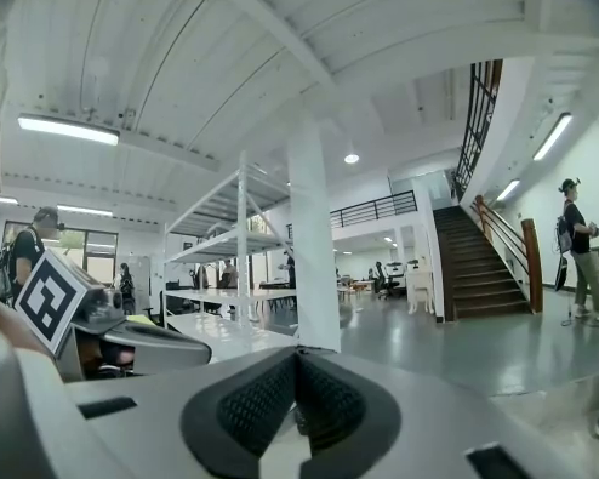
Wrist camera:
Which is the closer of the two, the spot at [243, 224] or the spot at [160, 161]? The spot at [243, 224]
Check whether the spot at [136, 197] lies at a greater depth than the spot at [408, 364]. Yes
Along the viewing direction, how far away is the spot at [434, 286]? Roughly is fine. About 243 centimeters
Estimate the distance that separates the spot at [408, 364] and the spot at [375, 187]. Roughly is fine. About 681 centimeters
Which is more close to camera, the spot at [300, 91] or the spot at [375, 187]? The spot at [300, 91]
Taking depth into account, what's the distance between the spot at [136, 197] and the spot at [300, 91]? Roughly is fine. About 358 centimeters
